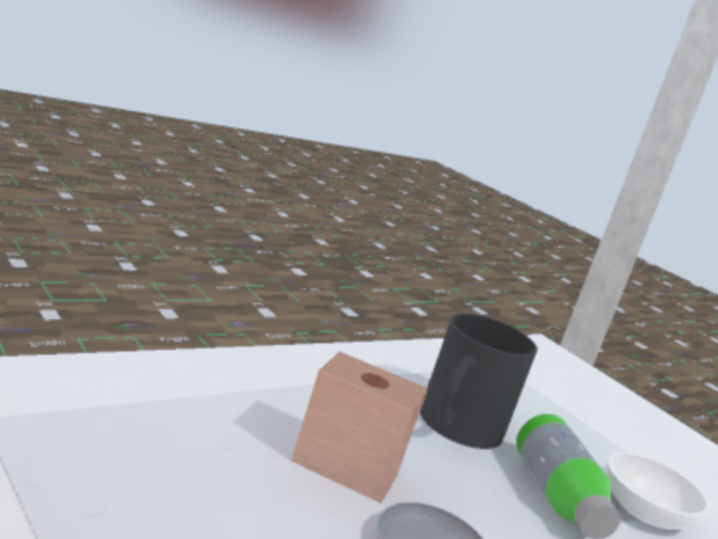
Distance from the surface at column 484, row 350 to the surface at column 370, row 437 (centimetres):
15
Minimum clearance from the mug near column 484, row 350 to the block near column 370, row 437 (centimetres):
6
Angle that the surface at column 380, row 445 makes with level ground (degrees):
90
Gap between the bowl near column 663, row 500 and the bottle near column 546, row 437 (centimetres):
2
